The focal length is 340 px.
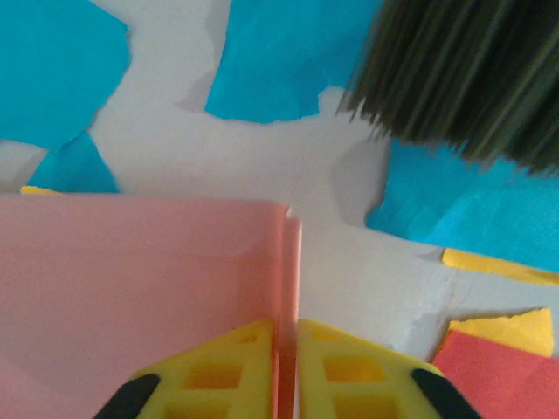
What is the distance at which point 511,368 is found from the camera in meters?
0.125

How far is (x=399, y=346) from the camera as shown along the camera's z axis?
0.126 m

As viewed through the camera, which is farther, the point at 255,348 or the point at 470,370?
the point at 470,370

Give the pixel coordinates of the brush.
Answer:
[463,78]

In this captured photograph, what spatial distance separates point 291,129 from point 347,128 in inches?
0.73

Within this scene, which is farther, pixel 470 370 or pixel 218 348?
pixel 470 370

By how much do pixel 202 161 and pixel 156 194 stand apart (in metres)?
0.020

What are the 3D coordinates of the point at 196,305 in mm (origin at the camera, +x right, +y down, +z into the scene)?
(-29, 33, 117)

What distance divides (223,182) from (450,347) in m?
0.102

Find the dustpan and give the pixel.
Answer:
(132, 288)

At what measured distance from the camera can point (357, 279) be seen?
0.122 metres

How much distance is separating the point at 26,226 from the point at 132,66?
0.065m

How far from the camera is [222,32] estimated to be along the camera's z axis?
0.110m

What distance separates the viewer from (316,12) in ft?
0.355

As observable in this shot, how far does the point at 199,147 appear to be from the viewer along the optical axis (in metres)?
0.116

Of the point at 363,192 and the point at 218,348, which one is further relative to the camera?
the point at 363,192

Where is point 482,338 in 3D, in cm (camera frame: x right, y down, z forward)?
(7.4, 4.7, 12.4)

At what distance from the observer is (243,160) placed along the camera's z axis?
4.59 inches

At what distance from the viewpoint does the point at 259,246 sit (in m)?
0.116
